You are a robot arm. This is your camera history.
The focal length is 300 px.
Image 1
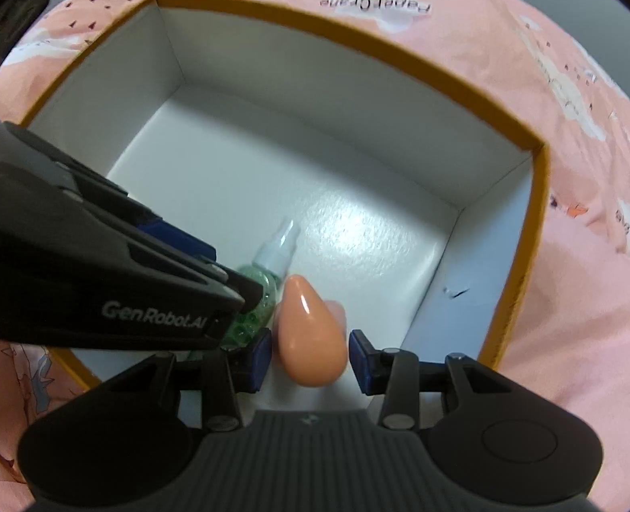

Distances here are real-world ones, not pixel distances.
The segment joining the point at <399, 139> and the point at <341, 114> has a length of 4.6 cm.
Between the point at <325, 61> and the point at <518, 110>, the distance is 25.4 cm.
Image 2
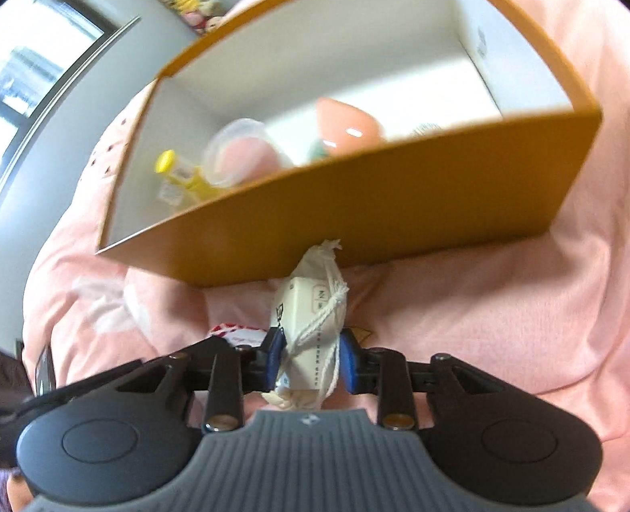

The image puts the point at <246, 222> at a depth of 14.0 cm.
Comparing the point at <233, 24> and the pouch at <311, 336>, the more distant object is the point at <233, 24>.
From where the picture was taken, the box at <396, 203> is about 12.3 cm away.
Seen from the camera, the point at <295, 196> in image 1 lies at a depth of 22.7 cm.
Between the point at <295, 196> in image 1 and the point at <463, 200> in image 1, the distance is 13.2 cm.
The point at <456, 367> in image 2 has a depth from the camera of 8.0 cm.
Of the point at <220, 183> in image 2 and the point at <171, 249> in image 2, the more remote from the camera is the point at <220, 183> in image 2.
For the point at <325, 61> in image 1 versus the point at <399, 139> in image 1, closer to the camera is the point at <325, 61> in image 1.
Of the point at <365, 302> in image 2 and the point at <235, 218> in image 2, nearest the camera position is the point at <235, 218> in image 2.
